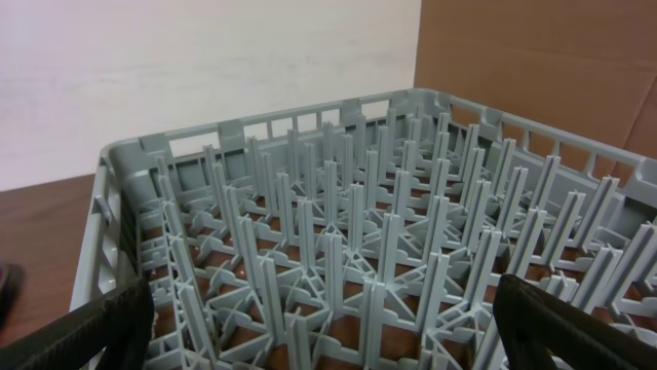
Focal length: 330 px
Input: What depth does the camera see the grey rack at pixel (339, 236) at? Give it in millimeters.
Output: 245
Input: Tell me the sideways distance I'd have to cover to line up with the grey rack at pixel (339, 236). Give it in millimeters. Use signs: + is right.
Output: +9
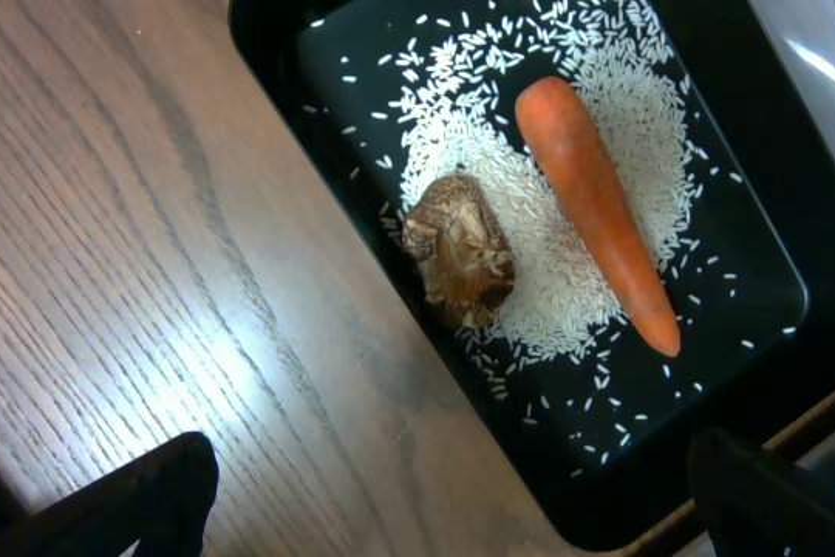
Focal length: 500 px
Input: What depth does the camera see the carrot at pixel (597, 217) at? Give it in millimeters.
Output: 217
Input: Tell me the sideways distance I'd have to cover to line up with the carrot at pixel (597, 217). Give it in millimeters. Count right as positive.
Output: +62
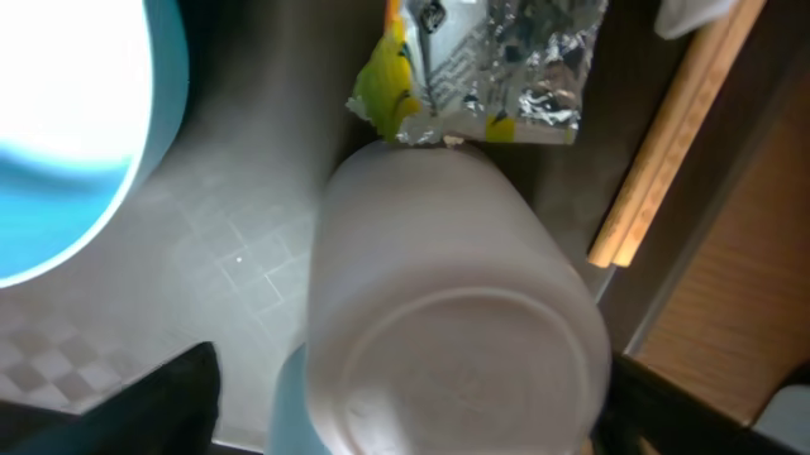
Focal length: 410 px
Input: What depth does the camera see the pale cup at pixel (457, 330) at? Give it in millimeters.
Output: 67
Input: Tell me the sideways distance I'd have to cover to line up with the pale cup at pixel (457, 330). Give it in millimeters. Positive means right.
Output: +10
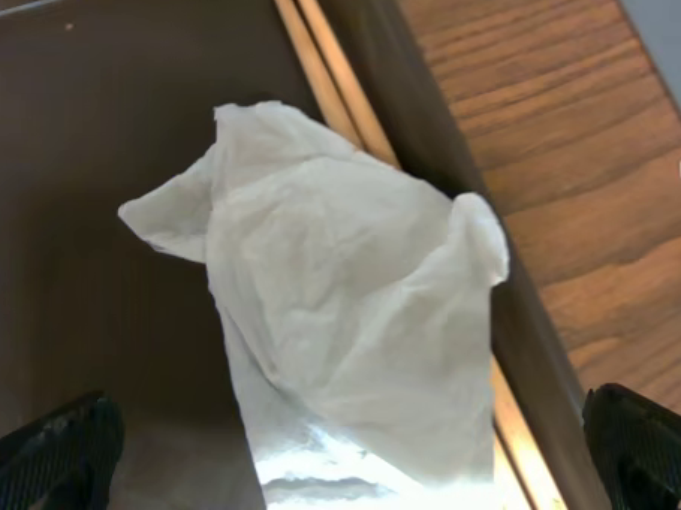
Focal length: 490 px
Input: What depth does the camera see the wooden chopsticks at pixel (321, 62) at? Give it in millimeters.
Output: 139
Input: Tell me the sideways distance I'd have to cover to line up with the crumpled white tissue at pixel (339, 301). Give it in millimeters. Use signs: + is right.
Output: -3
